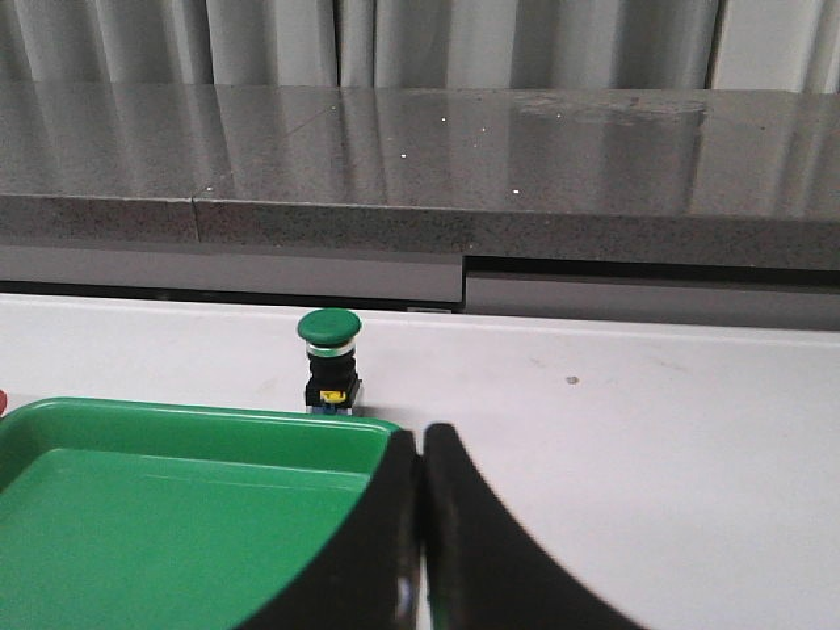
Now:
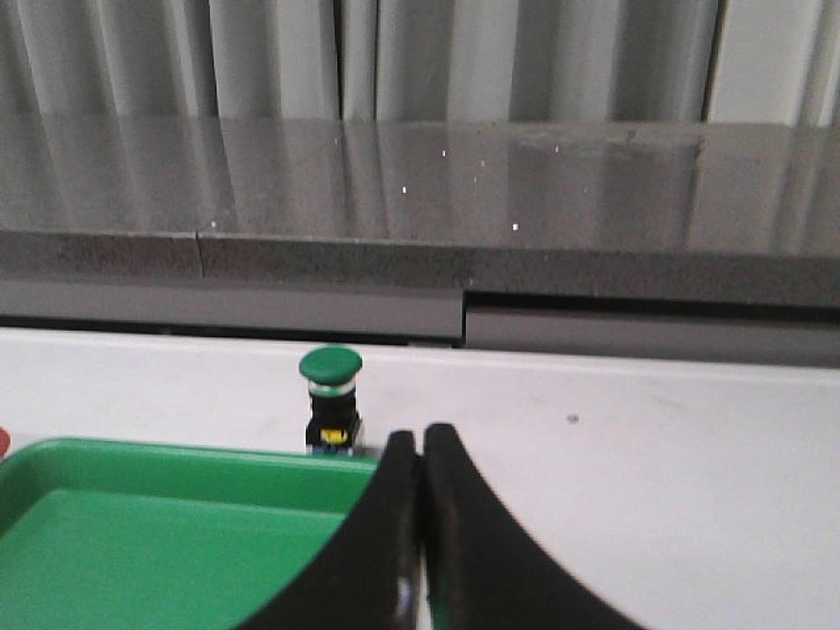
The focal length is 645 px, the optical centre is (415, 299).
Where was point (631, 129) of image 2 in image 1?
[635, 96]
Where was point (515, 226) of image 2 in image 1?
[515, 191]
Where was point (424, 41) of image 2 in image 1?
[424, 5]
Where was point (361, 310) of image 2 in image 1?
[360, 275]
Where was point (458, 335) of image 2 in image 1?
[458, 299]
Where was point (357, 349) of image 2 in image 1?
[356, 312]
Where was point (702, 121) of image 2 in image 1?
[707, 88]
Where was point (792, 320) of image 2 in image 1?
[793, 285]
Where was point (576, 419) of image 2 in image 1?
[576, 381]
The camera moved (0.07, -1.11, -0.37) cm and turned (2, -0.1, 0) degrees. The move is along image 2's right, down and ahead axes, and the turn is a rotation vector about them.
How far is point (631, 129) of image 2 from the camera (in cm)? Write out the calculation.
In image 1: (635, 96)
Lens distortion: small
Without the rotation = (635, 96) rotated by (-2, 0.1, 0) degrees = (634, 120)
Disparity in y = 120 − 129 = -9 px, too small to triangulate
Estimated depth ≈ 95.1 cm
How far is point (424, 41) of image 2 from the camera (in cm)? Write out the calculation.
In image 1: (424, 5)
Lens distortion: small
Without the rotation = (424, 5) rotated by (-2, 0.1, 0) degrees = (425, 32)
Disparity in y = 32 − 41 = -9 px, too small to triangulate
Estimated depth ≈ 95.3 cm
